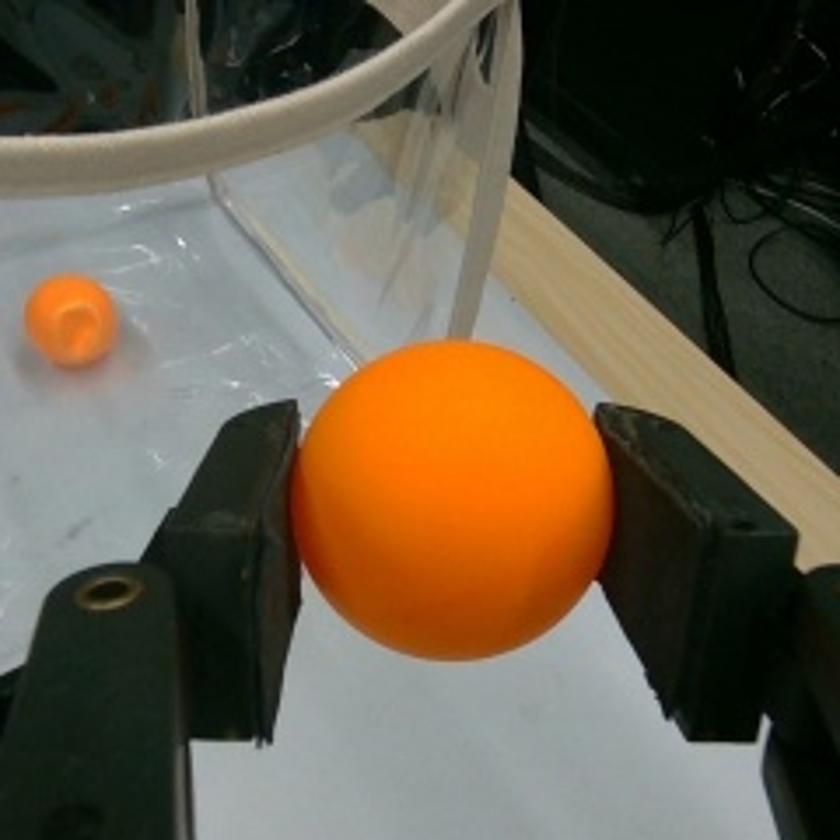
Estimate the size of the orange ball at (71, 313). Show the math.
Real span ~ 4.0 cm
Endpoints: (71, 274), (71, 365)
Span in the image = 365 - 274 = 91 px
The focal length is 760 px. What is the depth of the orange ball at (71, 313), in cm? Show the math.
Distance = focal length * real span / span in the image = 760 * 4.0 / 91 = 33.4 cm
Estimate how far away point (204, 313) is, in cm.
38.6
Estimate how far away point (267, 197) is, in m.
0.446
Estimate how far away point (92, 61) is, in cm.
35.8
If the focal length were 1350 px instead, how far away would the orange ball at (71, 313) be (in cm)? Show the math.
Distance = focal length * real span / span in the image = 1350 * 4.0 / 91 = 59.3 cm
